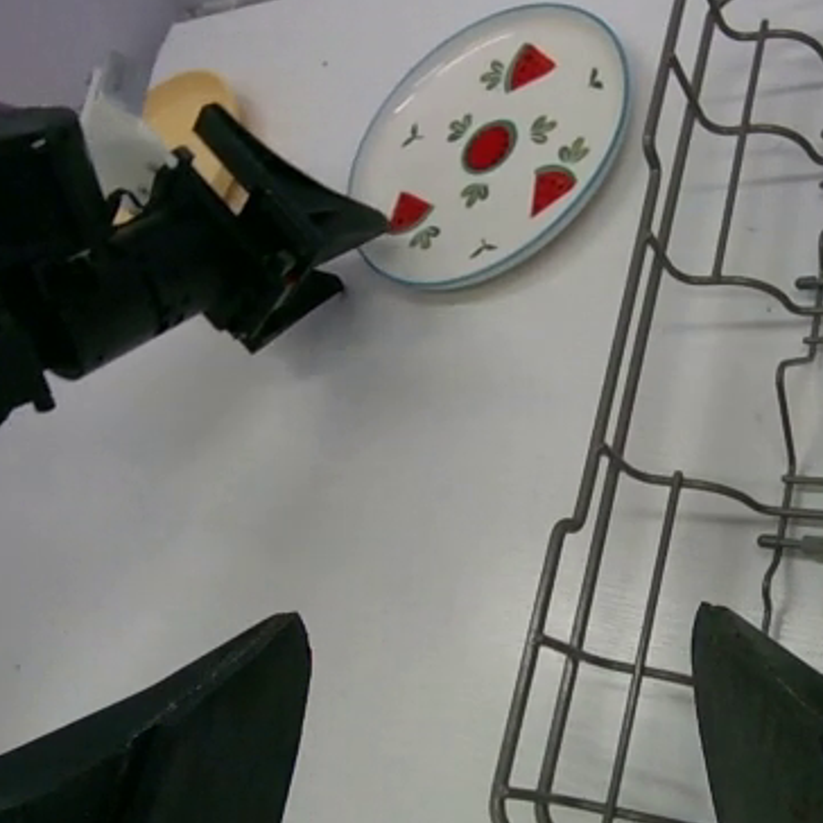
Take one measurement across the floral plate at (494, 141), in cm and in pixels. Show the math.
Actual size ≈ 20.5 cm
Opposite edges: (371, 265), (607, 28)
Size in pixels = sqrt((607 - 371)^2 + (265 - 28)^2) = 334 px
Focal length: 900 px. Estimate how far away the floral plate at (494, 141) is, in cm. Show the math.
Distance from the camera = focal length * actual size / size in pixels = 900 * 20.5 / 334 = 55.2 cm
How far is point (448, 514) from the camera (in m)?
0.497
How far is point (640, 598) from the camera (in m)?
0.425
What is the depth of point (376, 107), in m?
0.648
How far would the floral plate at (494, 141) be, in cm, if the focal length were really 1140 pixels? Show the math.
Distance from the camera = focal length * actual size / size in pixels = 1140 * 20.5 / 334 = 70.0 cm
